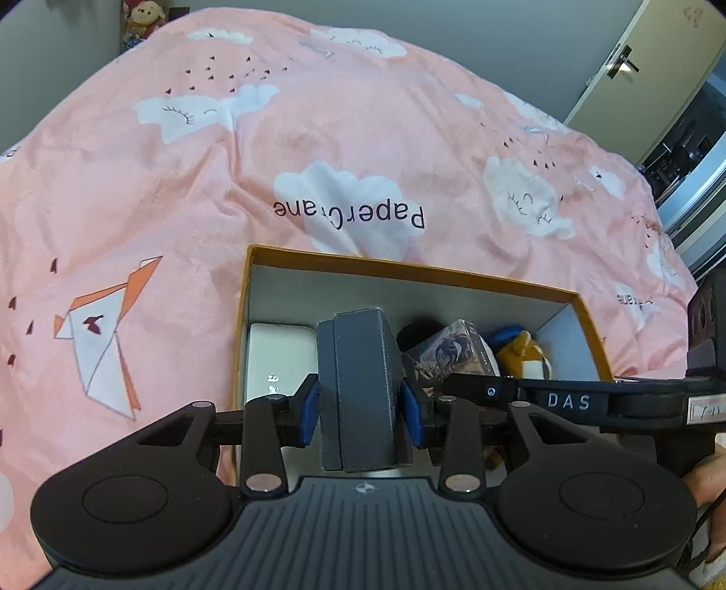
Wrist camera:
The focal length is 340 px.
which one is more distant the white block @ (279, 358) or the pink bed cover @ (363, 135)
The pink bed cover
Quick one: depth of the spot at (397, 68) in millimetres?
About 633 mm
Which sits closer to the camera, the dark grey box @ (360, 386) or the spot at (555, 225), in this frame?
The dark grey box @ (360, 386)
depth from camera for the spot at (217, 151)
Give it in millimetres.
About 305 mm
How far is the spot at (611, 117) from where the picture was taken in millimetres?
About 1380 mm
